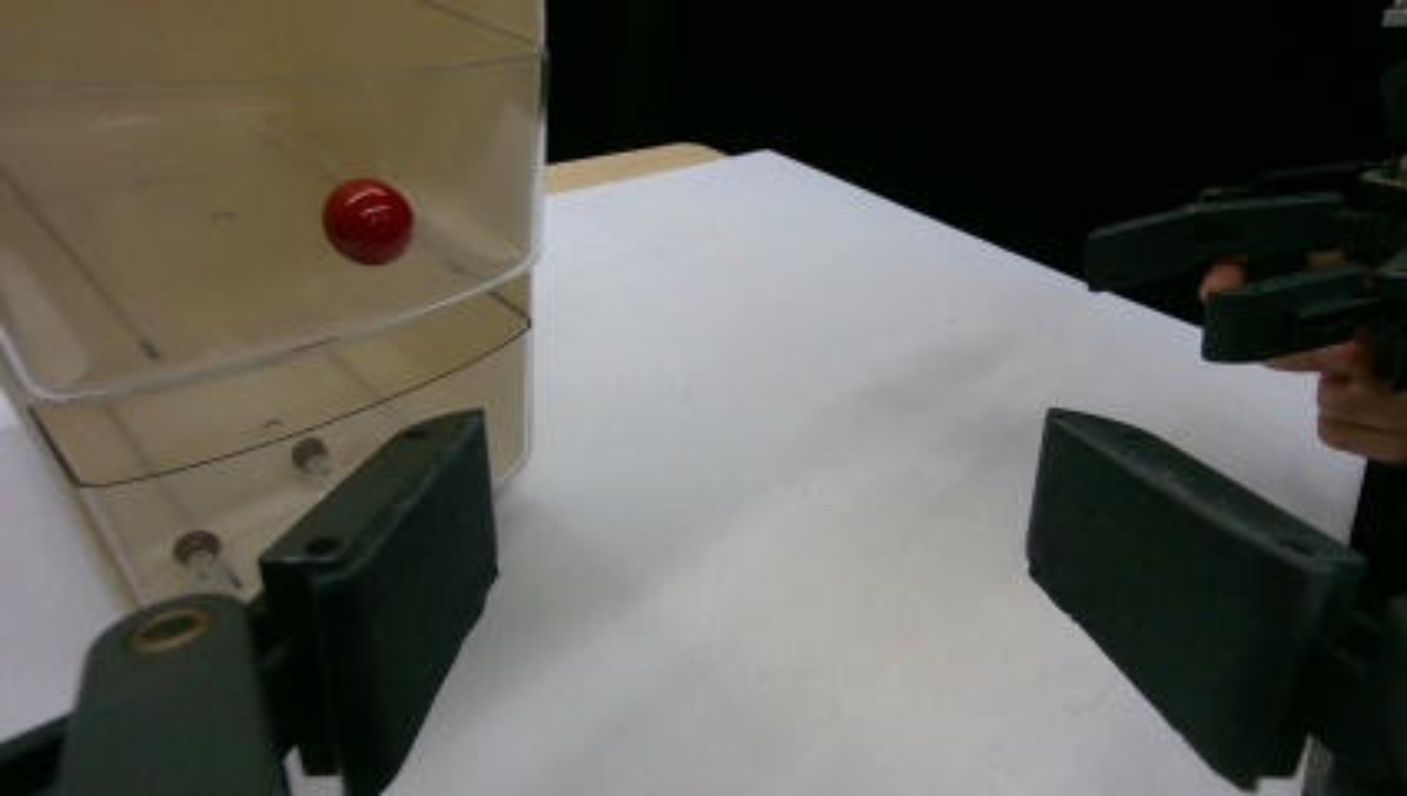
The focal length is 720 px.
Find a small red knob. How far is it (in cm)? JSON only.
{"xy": [370, 217], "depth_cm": 14.1}
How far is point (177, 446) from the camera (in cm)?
15.6
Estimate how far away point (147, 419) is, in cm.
14.9
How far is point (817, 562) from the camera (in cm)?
27.8
